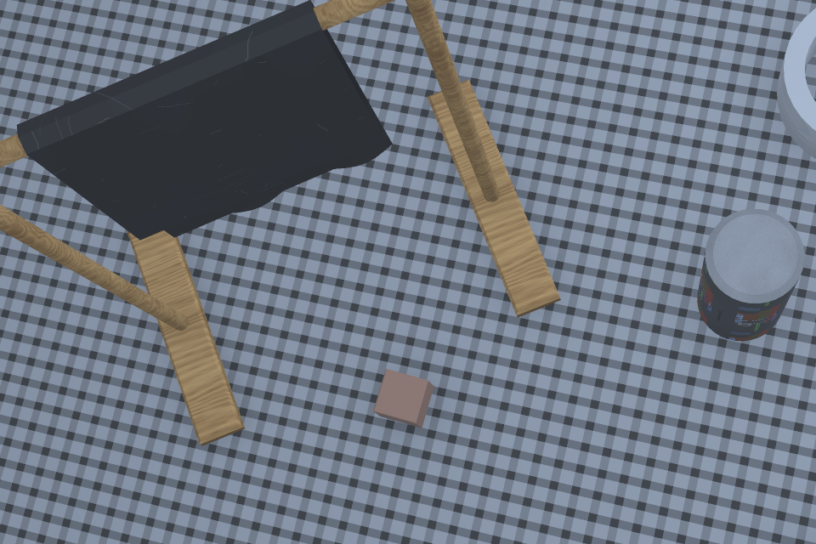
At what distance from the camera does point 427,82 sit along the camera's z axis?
3.280 feet

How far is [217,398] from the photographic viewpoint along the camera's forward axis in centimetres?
96.4

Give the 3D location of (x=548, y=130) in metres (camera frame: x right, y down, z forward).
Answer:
(0.093, -0.093, 0.980)

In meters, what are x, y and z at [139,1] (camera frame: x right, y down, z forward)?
(-0.189, -0.190, 1.045)

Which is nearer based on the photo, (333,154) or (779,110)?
(333,154)

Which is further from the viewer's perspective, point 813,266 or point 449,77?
point 813,266

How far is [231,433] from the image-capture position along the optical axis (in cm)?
96.4

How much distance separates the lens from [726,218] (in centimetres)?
81.7

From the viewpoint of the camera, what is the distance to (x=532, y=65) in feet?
3.251

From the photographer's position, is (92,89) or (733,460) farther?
(92,89)

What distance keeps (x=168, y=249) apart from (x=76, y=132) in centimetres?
36.3

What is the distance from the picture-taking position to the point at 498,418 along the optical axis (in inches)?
37.21

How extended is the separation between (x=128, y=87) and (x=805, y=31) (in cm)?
47.0

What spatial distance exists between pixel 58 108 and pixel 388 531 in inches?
16.13

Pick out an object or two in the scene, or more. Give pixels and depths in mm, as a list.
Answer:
- can (749, 274): 806 mm

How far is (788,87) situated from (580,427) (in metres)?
0.246

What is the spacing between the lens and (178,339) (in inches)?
38.44

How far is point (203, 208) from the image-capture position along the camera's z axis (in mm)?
761
